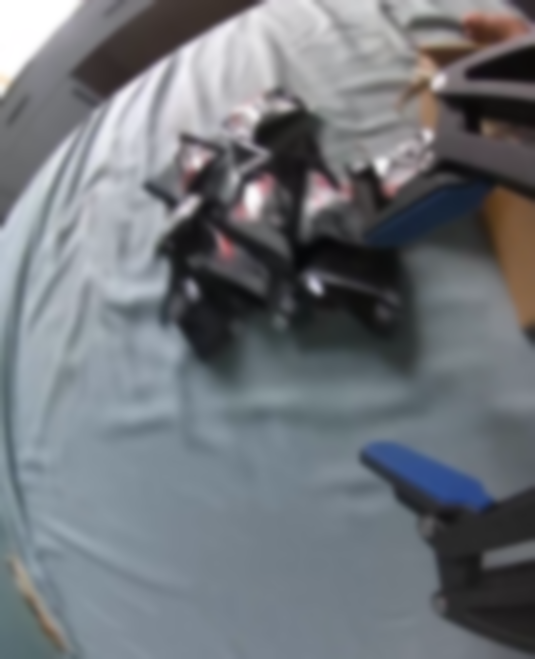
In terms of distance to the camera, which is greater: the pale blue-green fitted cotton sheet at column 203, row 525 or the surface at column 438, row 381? That's the pale blue-green fitted cotton sheet at column 203, row 525.
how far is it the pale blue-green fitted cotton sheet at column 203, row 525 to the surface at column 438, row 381 Roughly 192 mm in a straight line.
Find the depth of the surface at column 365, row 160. That's 187 mm.
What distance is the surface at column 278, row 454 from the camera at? About 177 mm.
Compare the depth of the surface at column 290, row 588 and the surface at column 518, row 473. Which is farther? The surface at column 290, row 588, by depth.
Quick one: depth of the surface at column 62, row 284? I'd say 317 mm.
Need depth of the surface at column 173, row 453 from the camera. It's about 209 mm away.
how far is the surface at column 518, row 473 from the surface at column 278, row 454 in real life About 152 mm, straight-line.
